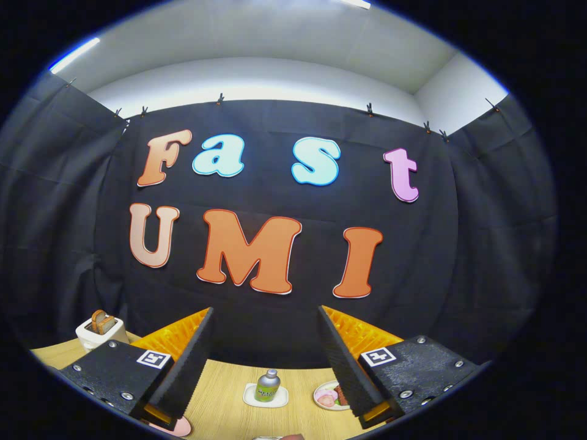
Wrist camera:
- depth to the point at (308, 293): 66.6 centimetres
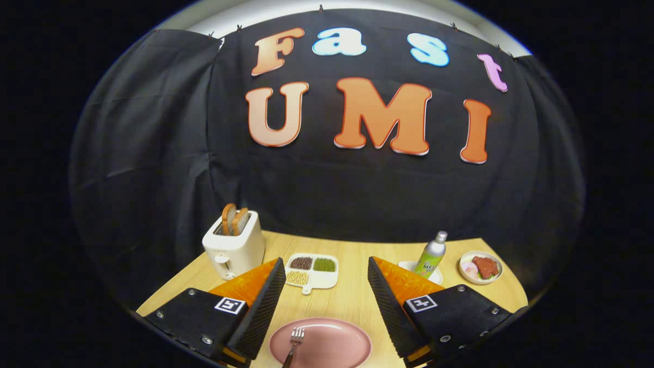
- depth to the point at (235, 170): 82.7 centimetres
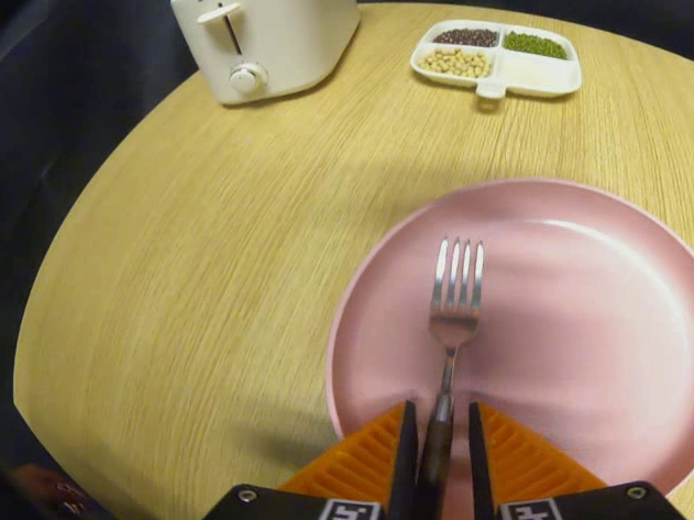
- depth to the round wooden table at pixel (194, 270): 23.9 centimetres
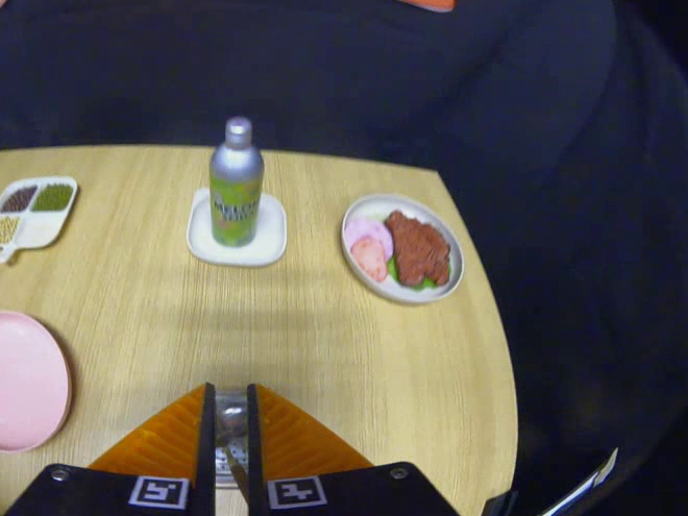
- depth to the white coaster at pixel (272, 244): 45.5 centimetres
